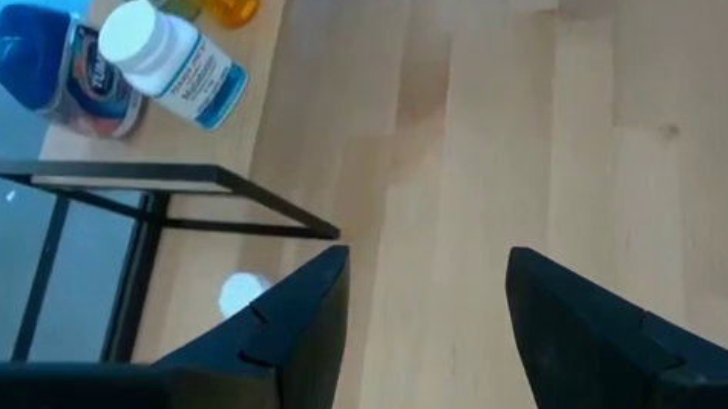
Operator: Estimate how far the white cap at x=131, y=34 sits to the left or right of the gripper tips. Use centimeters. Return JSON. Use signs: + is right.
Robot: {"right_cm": -14.9}
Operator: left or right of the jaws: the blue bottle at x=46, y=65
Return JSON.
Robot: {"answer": "left"}
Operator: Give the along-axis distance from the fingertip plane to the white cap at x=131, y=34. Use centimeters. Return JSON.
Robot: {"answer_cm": 18.2}
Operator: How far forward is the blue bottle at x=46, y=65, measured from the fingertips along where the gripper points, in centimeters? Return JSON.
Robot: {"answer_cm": 20.2}
